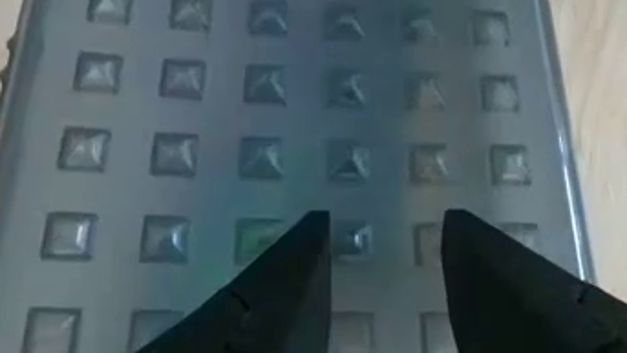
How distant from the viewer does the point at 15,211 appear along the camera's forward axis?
12.9cm

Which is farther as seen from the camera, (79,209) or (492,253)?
(79,209)

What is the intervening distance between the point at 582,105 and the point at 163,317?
0.515 feet

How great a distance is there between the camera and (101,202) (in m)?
0.130

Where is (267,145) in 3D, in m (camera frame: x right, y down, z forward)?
(-0.010, -0.007, 0.136)

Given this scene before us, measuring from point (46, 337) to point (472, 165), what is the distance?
0.320 ft

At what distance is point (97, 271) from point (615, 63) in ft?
0.612

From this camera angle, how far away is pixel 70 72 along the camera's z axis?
0.453 feet

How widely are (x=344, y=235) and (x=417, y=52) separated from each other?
49 millimetres

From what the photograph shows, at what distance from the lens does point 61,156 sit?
0.133 m

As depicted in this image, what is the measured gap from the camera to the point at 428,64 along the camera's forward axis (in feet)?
0.472

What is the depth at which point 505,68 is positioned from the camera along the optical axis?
145 millimetres

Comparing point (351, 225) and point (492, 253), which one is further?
point (351, 225)

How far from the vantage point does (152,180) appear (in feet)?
0.434

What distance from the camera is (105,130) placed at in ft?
0.443

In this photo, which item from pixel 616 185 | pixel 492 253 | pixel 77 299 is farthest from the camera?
pixel 616 185

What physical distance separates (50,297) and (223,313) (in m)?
0.070

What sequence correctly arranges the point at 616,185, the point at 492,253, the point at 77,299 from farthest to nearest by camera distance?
the point at 616,185, the point at 77,299, the point at 492,253

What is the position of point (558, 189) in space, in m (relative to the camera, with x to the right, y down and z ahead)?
(0.058, 0.003, 0.138)

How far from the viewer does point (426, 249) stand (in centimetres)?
13.2

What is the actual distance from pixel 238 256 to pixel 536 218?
0.068m

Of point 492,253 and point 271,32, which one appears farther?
point 271,32

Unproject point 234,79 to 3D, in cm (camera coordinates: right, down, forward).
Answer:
(-1.8, -2.3, 14.0)
